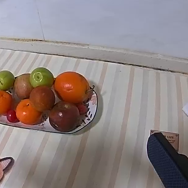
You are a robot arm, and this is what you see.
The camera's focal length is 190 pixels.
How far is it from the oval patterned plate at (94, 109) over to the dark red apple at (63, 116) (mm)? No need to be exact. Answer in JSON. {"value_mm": 83}
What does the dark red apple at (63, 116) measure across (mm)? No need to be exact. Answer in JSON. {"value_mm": 67}
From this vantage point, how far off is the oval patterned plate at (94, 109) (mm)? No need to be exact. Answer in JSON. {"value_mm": 433}
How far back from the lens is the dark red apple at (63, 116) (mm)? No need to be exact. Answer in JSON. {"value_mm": 387}
